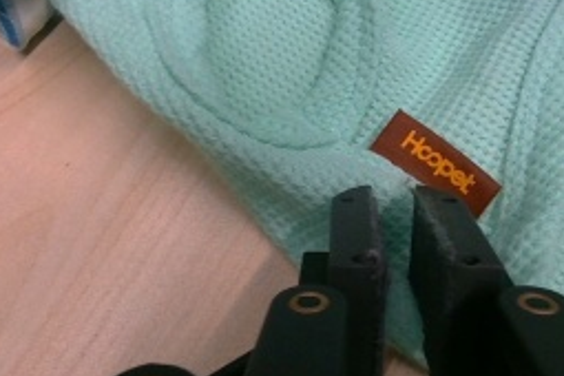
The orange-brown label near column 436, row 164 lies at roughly 10 cm from the camera.
